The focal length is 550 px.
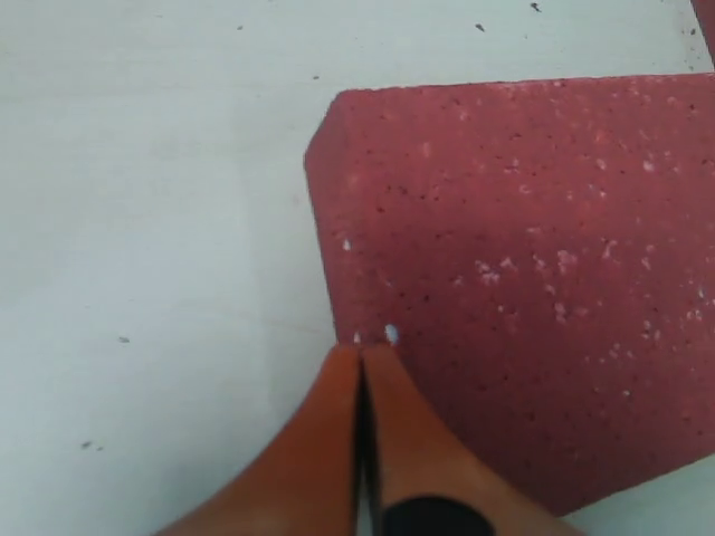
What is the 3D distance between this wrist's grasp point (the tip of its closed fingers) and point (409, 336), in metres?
0.017

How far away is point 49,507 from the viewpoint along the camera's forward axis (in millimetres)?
144

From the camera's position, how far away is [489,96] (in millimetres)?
152

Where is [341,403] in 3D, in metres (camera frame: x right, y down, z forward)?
(-0.002, 0.026, 0.090)

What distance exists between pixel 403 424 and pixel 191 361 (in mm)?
98

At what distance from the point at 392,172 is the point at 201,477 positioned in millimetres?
101

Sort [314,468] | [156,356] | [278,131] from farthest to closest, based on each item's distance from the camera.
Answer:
1. [278,131]
2. [156,356]
3. [314,468]

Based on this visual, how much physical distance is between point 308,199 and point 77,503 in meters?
0.110

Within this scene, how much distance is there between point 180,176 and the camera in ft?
0.584

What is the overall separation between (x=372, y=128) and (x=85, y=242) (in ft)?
0.302

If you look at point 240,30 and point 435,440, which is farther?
point 240,30

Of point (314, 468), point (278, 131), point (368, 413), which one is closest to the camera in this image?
point (314, 468)

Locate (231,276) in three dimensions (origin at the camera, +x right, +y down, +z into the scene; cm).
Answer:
(-3.9, 1.1, 17.4)

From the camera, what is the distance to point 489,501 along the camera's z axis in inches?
2.51

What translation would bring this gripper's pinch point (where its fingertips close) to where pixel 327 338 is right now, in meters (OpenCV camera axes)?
(-0.011, -0.001, 0.059)

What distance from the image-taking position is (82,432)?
0.494ft

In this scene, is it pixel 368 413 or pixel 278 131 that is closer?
pixel 368 413

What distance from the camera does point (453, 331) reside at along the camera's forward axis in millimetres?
131

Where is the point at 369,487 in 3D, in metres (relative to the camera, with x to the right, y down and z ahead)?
(0.002, 0.045, 0.103)

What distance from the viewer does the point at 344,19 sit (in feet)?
0.706

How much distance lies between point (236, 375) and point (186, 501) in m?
0.036

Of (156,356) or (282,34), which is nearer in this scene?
(156,356)

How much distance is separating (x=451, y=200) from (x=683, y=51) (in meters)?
0.209

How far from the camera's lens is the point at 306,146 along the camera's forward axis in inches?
7.67

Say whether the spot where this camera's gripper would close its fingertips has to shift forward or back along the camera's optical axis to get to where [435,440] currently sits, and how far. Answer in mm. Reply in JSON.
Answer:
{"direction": "back", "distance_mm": 40}

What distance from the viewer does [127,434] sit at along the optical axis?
15.4cm

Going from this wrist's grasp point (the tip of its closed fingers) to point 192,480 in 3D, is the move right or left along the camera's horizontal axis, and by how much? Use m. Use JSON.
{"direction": "left", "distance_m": 0.048}
